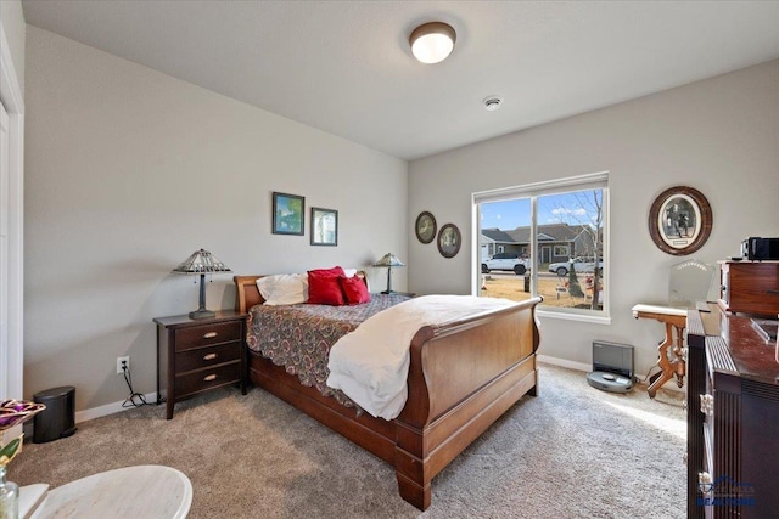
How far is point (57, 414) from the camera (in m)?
2.05
